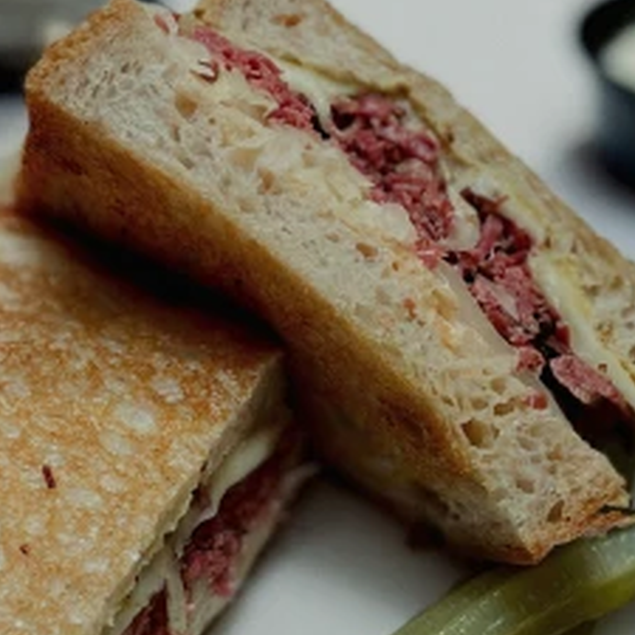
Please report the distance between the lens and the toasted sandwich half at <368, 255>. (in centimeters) about 42.6 cm
